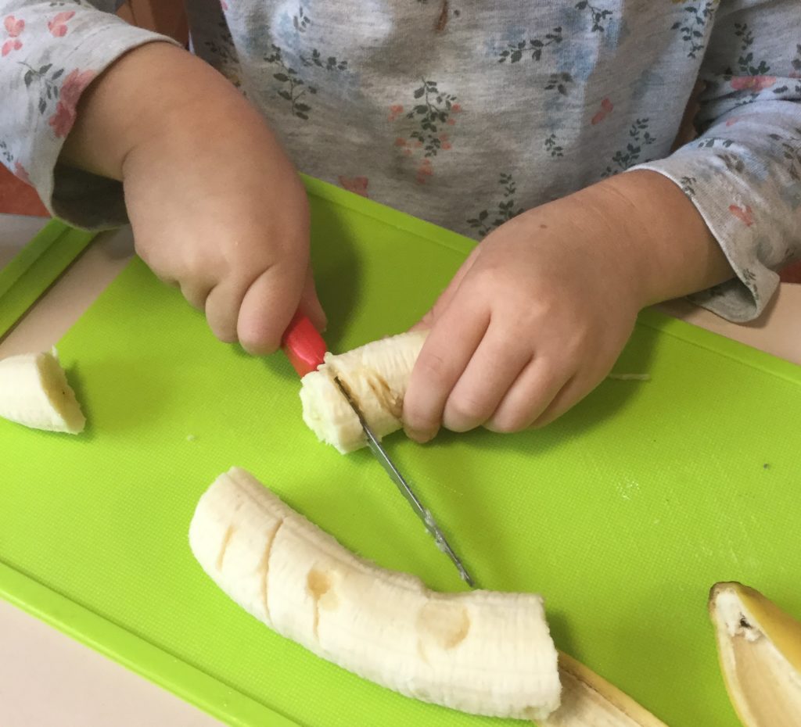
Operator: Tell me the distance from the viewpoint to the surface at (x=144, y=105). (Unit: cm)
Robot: about 34 centimeters
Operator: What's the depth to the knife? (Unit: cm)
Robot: about 33 centimeters
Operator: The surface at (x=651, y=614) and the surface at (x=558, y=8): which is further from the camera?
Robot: the surface at (x=558, y=8)
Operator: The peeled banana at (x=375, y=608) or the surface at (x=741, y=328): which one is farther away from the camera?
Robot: the surface at (x=741, y=328)
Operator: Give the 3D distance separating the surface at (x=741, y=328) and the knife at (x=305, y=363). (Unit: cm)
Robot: about 14 centimeters
